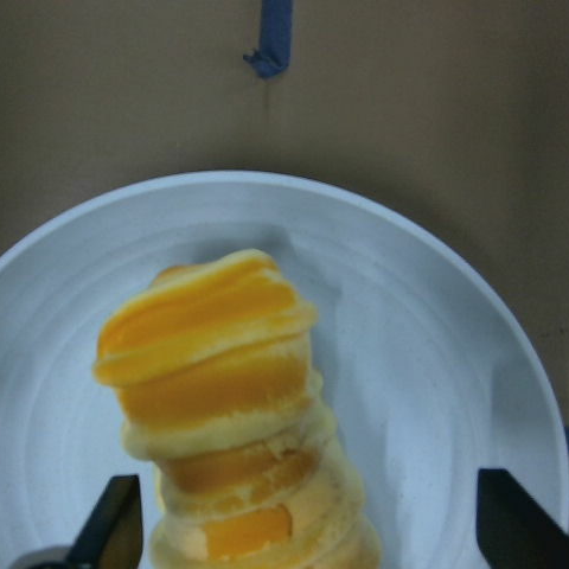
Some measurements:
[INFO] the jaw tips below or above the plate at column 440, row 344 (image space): below
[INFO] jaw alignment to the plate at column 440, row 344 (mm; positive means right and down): [45, -36]
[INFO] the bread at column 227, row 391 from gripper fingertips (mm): 42
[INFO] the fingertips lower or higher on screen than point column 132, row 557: higher
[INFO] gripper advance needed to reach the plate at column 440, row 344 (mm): 21
